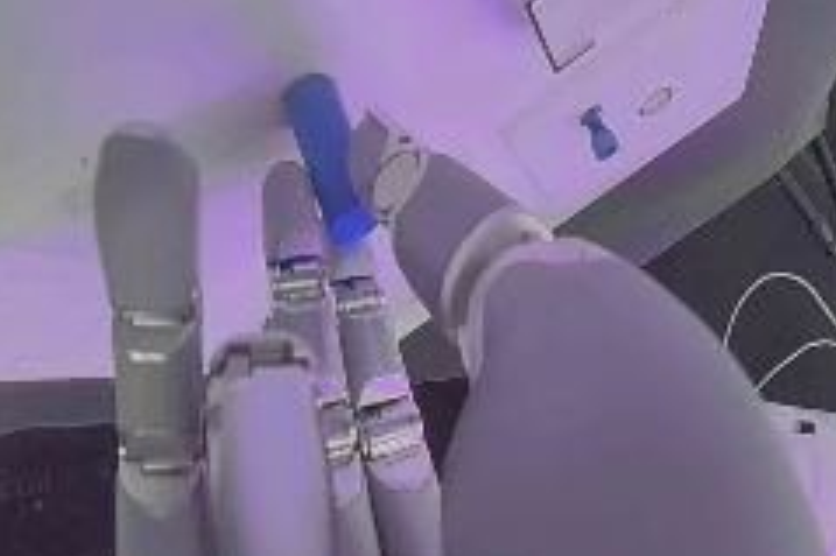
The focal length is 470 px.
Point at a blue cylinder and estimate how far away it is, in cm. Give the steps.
Location: (316, 117)
Endpoints: (304, 76), (358, 239)
Size in pixels = √((358 − 304)² + (239 − 76)²) = 172 px
Real size ≈ 4.6 cm
Depth = focal length × real size / size in pixels = 470 × 4.6 / 172 = 12.6 cm
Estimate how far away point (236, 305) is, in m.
0.232
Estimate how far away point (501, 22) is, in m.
0.154
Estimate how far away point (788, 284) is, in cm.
65.7
